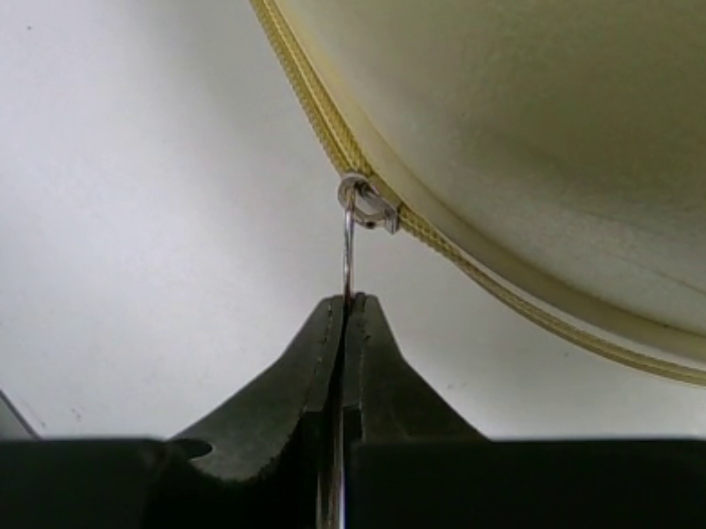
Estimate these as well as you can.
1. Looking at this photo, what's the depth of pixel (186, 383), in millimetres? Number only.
280
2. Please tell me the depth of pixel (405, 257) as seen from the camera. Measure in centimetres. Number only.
25.7
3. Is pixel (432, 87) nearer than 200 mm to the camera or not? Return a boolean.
True
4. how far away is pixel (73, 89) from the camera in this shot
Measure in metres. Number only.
0.322
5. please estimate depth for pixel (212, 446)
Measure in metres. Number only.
0.075
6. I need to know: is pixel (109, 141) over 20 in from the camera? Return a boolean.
False
